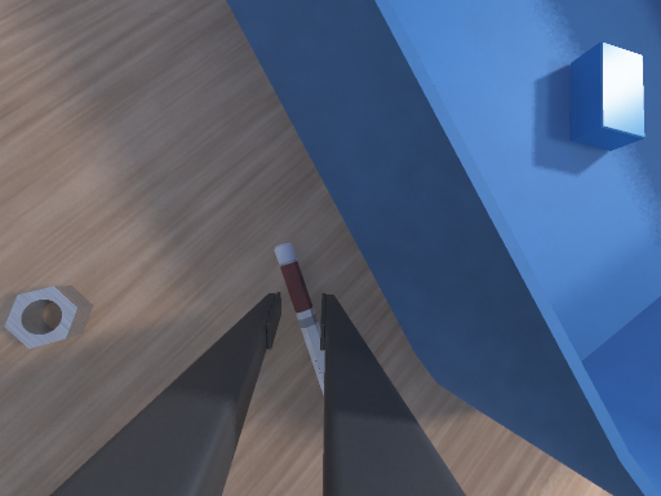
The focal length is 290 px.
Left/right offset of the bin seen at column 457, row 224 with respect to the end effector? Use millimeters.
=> 42 millimeters to the right
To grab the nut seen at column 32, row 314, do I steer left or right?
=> left
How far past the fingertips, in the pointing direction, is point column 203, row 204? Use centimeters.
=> 1.4 centimeters
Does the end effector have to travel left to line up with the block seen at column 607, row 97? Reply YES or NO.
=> NO
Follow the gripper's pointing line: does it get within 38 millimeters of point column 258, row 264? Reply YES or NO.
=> YES
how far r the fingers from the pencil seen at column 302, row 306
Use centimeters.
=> 0.3 centimeters
